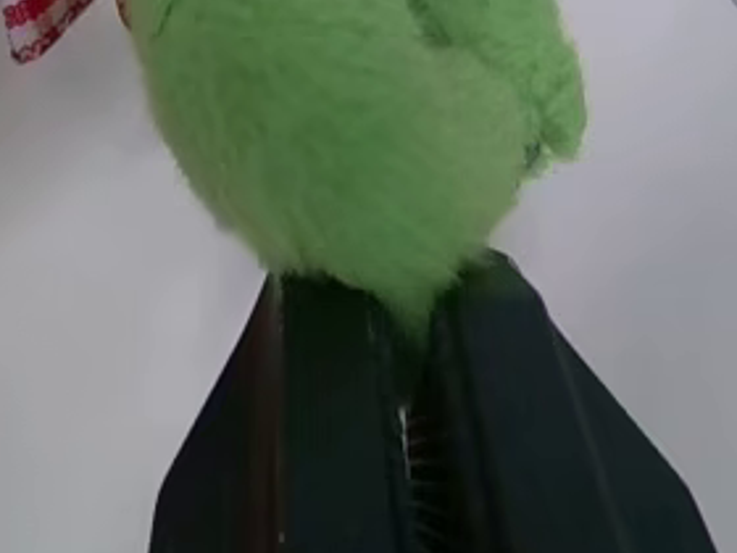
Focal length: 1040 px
* **d(the surface at <296, 53>, the fluffy green charm at <332, 46>):** 0.3 centimeters.
* **the surface at <533, 456> ↔ the surface at <567, 404> distance:** 0.6 centimeters.
* **camera depth of the fluffy green charm at <332, 46>:** 8.0 centimeters.
* **sensor-to-surface at <443, 125> distance:** 8.4 centimeters.
* **camera depth of the surface at <322, 285>:** 8.0 centimeters.
* **direct distance the surface at <322, 285>–the surface at <443, 125>:** 1.6 centimeters.
